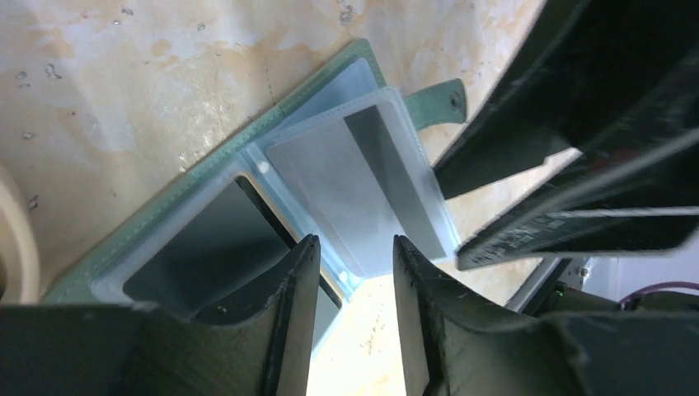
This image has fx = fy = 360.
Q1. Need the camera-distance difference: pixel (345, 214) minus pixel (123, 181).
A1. About 1.6 inches.

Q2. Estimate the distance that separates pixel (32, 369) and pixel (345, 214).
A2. About 5.1 inches.

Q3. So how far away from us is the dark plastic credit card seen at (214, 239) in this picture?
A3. About 4.9 inches.

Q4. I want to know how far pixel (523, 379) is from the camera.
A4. About 1.6 inches.

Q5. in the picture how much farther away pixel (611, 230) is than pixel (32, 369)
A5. About 4.0 inches.

